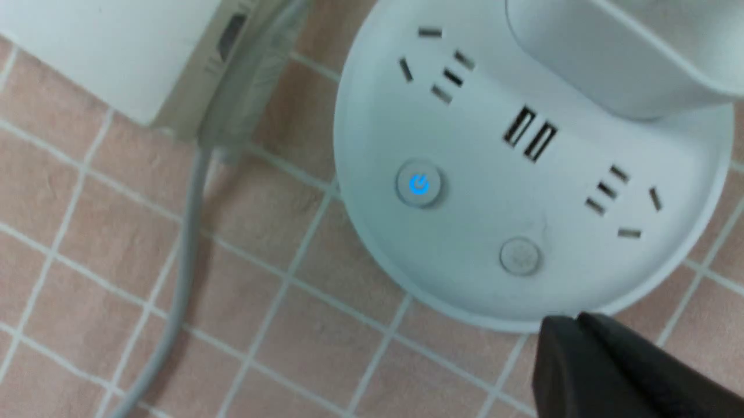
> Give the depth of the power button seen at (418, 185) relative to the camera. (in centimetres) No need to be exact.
18
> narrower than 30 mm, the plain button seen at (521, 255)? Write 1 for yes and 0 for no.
1
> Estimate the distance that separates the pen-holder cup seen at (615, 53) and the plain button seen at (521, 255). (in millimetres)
72
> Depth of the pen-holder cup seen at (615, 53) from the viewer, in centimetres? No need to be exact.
13
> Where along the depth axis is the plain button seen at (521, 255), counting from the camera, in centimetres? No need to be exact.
18
